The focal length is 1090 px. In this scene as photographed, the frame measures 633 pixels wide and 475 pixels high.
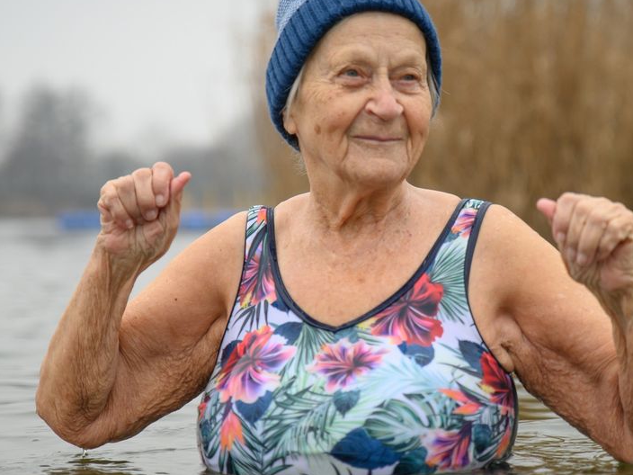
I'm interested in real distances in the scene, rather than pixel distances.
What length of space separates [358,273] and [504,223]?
415 millimetres

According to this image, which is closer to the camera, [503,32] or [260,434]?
[260,434]

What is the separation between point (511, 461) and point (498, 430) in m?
0.29

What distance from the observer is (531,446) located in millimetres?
3369

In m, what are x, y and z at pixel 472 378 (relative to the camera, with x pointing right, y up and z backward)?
(0.40, -0.36, -2.75)

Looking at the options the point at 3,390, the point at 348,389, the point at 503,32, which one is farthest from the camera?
the point at 503,32

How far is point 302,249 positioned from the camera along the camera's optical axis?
119 inches

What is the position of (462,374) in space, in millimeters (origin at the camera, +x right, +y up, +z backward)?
(368, -345, -2741)

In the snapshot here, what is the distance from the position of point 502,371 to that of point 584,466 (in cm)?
44

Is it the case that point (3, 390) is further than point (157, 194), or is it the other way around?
point (3, 390)

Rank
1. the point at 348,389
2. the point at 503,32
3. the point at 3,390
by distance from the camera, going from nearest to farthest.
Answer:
the point at 348,389
the point at 3,390
the point at 503,32

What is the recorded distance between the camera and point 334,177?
9.75 feet

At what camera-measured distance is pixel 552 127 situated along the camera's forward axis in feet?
31.7

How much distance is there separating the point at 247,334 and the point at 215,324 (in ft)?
0.74

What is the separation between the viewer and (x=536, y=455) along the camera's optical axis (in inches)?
127

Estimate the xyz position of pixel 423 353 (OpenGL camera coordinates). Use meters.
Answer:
(0.27, -0.29, -2.73)

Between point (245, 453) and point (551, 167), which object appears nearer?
point (245, 453)

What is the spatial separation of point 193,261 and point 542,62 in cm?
700

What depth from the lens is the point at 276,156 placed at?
1047cm

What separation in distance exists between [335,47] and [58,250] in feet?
51.9

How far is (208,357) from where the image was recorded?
3138mm

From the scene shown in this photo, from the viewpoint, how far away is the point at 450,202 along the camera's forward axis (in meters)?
3.06

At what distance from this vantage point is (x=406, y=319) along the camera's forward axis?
2.78 meters
